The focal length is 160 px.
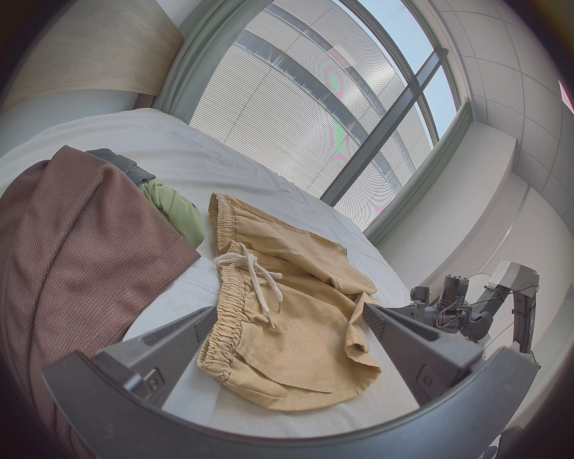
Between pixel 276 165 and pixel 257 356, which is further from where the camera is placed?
pixel 276 165

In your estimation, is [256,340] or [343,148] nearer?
[256,340]

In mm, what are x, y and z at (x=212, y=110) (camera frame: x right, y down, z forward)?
(-496, -797, 816)

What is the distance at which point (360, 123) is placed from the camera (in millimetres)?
1174

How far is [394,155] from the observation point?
135.4 cm

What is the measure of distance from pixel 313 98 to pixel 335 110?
229mm

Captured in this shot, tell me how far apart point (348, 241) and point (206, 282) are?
76.8cm

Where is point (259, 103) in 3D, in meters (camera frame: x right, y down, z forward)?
(-0.190, -0.880, 0.884)

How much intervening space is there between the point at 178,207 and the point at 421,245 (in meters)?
2.255

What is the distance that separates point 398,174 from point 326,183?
91.7cm

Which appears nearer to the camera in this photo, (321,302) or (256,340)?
(256,340)

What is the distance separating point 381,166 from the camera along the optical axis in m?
1.398

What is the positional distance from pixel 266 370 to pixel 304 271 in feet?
0.547

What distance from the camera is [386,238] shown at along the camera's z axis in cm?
190.6

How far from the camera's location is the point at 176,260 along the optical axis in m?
0.141

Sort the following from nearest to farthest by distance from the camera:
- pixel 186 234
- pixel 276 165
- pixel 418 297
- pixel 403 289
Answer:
pixel 186 234 → pixel 418 297 → pixel 403 289 → pixel 276 165

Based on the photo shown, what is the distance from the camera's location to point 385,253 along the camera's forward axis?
1.864m

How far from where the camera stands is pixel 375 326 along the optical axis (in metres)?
0.075

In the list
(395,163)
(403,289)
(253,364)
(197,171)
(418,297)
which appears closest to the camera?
(253,364)

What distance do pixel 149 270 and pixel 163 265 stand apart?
1.6 cm

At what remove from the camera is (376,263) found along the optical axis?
0.828 metres

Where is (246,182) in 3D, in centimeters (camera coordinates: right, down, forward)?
(-14.6, -17.3, 53.8)

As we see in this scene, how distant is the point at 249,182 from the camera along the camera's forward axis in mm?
560
